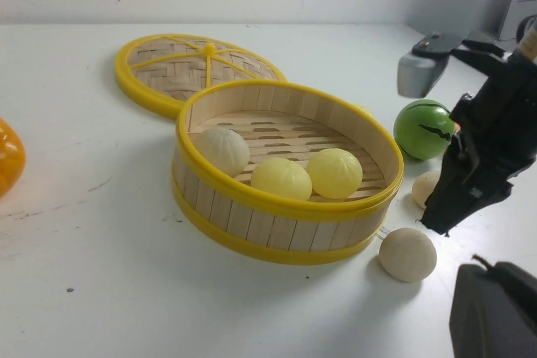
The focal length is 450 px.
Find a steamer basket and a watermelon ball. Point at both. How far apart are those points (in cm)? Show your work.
Steamer basket: at (292, 121), depth ~ 53.0 cm
Watermelon ball: at (422, 126), depth ~ 54.3 cm
Difference in the image plane ~ 15.7 cm
Depth difference = 54.3 - 53.0 = 1.3 cm
Distance = sqrt(difference in the image plane**2 + depth difference**2) = sqrt(15.7**2 + 1.3**2) = 15.8 cm
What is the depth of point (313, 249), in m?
0.382
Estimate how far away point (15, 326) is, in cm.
28.5
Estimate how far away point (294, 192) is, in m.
0.382
